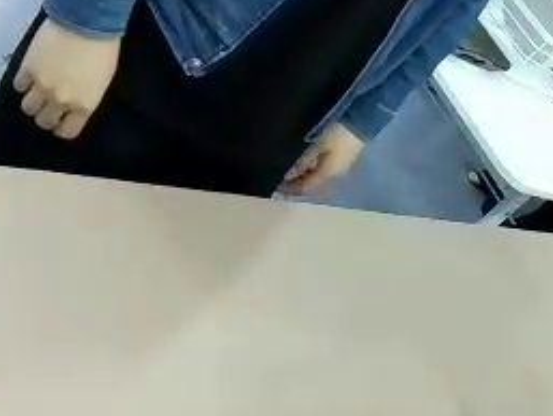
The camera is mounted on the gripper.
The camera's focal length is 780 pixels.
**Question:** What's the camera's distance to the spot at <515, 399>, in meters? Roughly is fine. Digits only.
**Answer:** 0.79

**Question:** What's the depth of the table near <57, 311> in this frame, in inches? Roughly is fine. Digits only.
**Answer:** 21

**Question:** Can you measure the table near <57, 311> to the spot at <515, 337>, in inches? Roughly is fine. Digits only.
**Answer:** 22

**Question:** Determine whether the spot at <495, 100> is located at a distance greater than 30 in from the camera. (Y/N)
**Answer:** Y

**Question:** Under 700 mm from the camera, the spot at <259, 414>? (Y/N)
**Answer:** Y

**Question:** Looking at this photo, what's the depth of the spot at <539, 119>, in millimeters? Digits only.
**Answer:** 1605

